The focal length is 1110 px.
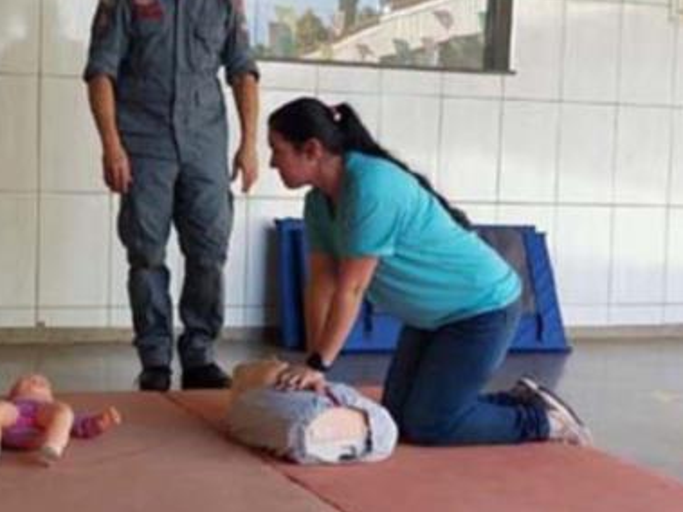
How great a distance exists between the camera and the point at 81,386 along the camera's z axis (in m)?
3.76

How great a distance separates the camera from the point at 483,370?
2.92m

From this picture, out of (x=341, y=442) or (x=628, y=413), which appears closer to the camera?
(x=341, y=442)

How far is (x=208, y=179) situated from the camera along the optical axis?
366cm

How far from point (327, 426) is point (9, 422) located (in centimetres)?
76

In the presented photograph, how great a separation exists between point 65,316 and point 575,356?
225 cm

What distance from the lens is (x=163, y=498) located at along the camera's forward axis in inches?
90.2

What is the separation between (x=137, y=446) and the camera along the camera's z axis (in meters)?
2.70

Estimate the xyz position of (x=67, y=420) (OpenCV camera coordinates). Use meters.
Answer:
(-0.65, 0.39, 2.58)

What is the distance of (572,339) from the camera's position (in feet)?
18.3

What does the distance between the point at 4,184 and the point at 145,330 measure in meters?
1.35

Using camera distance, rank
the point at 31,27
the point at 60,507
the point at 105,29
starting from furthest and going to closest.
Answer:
1. the point at 31,27
2. the point at 105,29
3. the point at 60,507

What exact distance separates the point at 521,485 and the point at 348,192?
80 cm

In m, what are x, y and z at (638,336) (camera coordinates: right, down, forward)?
(1.47, 0.40, 5.80)

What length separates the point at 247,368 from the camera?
2956 mm

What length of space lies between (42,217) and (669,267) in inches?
126

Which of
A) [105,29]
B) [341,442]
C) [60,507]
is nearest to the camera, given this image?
[60,507]

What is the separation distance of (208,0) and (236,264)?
1606mm

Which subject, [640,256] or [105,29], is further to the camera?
[640,256]

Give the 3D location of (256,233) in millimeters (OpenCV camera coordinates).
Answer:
(-388, -103, 5038)

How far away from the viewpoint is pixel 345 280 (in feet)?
9.00

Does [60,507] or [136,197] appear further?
[136,197]

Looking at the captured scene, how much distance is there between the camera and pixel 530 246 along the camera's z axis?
542 centimetres
